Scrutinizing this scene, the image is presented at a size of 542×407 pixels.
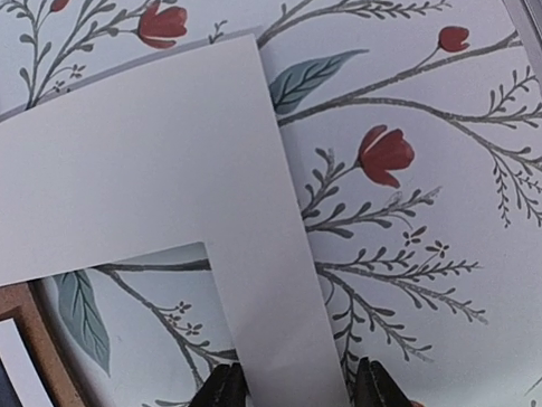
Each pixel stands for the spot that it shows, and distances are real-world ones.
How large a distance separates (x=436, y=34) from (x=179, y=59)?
7.4 cm

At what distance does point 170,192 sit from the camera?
0.097 metres

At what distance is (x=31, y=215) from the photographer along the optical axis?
0.326ft

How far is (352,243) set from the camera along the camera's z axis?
0.097m

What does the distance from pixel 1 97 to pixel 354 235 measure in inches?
4.83

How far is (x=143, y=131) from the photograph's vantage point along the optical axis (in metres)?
0.098

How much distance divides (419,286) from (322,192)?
3.7cm

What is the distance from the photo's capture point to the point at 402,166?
9.6cm

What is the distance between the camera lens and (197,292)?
0.100 meters

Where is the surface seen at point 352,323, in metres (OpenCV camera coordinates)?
(0.021, 0.032, 0.097)

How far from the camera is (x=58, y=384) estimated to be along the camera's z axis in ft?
0.326

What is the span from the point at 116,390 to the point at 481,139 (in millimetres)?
131

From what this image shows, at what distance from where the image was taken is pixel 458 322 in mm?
95

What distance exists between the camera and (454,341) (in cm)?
9.5

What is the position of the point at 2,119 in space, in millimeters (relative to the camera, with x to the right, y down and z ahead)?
(-91, -27, 105)

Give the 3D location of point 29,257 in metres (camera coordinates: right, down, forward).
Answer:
(-0.074, 0.017, 0.100)

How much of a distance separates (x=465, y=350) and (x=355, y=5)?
10.5 cm

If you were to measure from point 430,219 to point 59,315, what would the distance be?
4.43 inches
